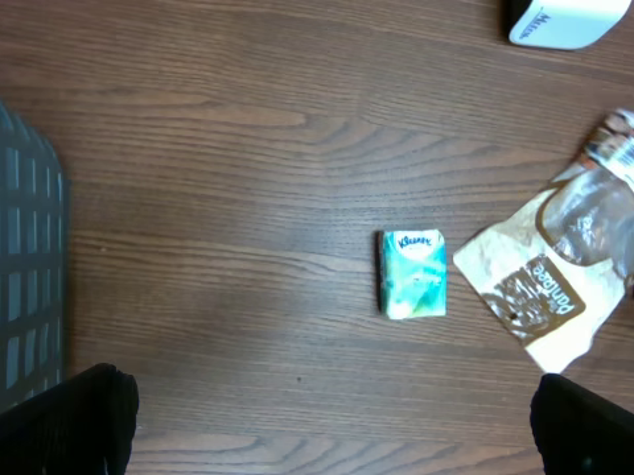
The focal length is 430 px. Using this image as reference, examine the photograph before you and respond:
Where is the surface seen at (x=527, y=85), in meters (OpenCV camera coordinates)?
(0.204, -0.148, 0.408)

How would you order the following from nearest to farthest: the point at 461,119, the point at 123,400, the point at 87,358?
the point at 123,400 → the point at 87,358 → the point at 461,119

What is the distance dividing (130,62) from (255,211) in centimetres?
16.5

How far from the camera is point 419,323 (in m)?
0.389

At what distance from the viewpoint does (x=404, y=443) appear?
385 millimetres

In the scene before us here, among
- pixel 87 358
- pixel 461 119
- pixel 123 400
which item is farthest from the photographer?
pixel 461 119

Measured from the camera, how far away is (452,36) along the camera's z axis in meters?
0.400

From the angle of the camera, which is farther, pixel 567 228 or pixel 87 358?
pixel 567 228

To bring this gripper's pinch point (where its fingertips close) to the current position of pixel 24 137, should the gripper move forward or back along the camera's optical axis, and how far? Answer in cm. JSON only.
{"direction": "forward", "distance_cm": 16.9}

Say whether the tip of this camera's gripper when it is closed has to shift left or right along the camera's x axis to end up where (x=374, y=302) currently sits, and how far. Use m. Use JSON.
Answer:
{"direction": "right", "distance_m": 0.050}

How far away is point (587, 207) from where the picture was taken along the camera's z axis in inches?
16.18

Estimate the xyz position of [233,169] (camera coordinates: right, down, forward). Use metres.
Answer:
(-0.072, -0.059, 0.375)

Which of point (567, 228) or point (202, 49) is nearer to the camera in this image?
point (202, 49)

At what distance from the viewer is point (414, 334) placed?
0.388 meters

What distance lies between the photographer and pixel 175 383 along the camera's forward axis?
365mm

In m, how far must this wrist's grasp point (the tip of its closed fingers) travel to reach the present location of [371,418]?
0.319

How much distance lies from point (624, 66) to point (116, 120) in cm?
48.8

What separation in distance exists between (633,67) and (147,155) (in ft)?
1.570

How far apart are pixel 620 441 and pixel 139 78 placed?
1.308 ft

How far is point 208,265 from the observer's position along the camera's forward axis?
0.370m

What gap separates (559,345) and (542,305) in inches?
1.66

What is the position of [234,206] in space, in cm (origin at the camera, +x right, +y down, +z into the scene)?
(-7.1, -2.7, 37.4)

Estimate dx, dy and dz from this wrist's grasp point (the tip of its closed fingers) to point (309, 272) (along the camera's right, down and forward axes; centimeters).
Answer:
(-0.8, -0.3, 28.4)

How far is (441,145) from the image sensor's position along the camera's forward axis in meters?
0.396

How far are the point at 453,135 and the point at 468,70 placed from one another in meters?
0.065

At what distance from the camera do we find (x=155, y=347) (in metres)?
0.364

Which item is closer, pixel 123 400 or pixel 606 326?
pixel 123 400
